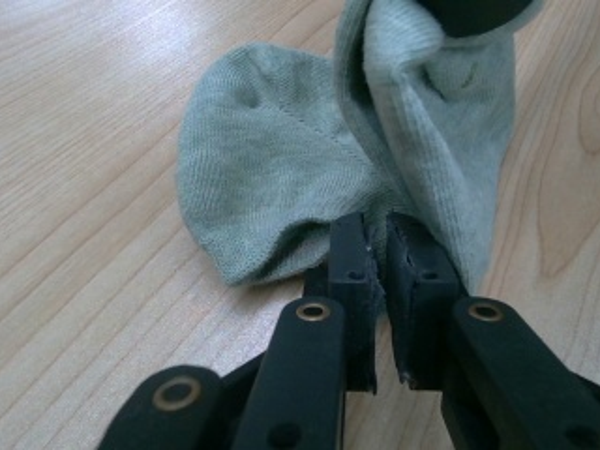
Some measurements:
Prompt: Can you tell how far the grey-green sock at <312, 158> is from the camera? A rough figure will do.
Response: 0.12 meters

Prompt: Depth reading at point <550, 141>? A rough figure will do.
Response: 0.14 meters

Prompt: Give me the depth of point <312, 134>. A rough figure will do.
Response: 0.12 meters

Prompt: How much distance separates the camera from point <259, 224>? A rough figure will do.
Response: 0.10 meters

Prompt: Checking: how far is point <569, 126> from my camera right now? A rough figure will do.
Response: 0.15 meters

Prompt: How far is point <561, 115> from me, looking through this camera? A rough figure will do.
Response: 0.15 meters

